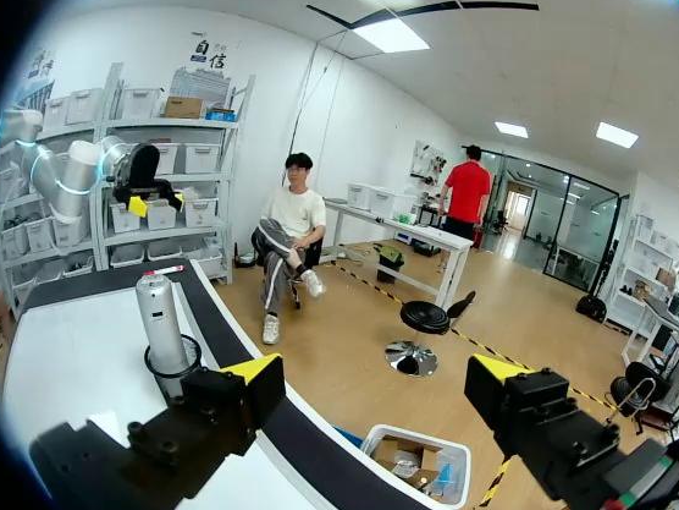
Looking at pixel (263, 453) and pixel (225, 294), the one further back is pixel (225, 294).
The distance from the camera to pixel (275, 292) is 1.64 m.
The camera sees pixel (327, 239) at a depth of 3.47 m.
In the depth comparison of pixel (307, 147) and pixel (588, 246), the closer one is pixel (307, 147).
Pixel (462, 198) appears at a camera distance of 2.86 m.
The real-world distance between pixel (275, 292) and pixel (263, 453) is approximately 1.42 m.
